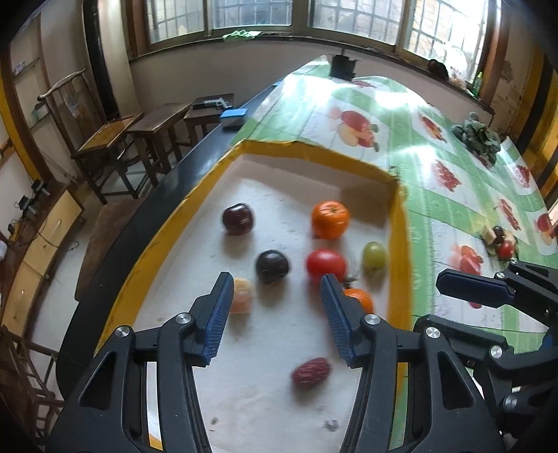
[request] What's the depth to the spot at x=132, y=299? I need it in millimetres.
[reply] It's 128 millimetres away.
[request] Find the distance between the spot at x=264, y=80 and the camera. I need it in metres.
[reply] About 1.139 metres.
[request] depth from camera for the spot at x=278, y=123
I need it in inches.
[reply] 11.3 inches or so.
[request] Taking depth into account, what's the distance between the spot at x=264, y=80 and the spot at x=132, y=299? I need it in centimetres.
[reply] About 142.0 centimetres, straight-line.
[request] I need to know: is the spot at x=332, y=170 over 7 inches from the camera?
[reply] yep
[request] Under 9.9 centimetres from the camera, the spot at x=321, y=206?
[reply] nope
